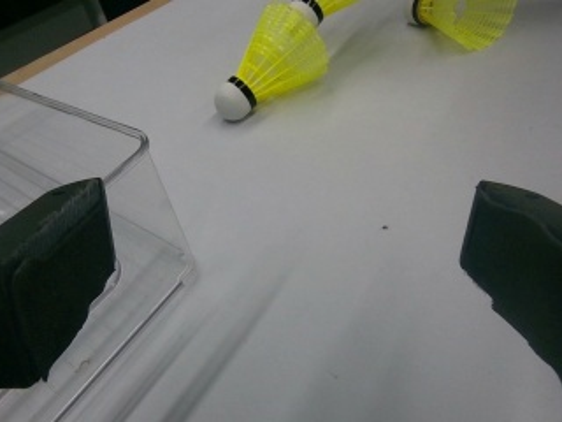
Q: Depth check: which is nearer the camera, point column 543, row 350 or point column 264, row 227?
A: point column 264, row 227
B: point column 543, row 350
A: B
Q: what is distance of point column 518, row 366 to the camera
A: 14.4 centimetres
B: 3.6 centimetres
C: 7.2 centimetres
A: A
Q: Is point column 343, row 280 less than 9 centimetres from the camera?
A: No
B: Yes
A: A
Q: Okay, how far behind point column 501, row 391 does point column 27, row 57 sit?
A: 247.5 centimetres
B: 441.8 centimetres
C: 138.7 centimetres
A: C
